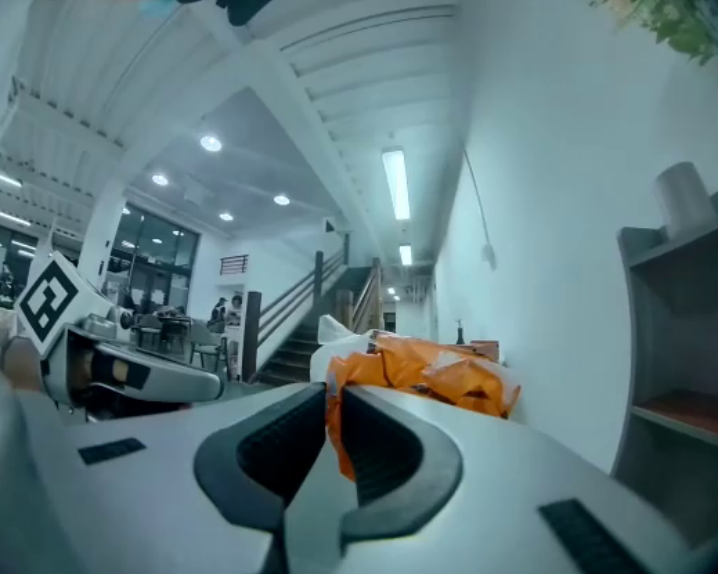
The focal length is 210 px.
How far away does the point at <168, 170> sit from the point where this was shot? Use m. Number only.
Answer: 1.91
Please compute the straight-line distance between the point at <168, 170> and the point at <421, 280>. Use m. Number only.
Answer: 4.81
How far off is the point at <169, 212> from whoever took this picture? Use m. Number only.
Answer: 2.77
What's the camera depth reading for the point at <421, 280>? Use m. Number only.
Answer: 4.39
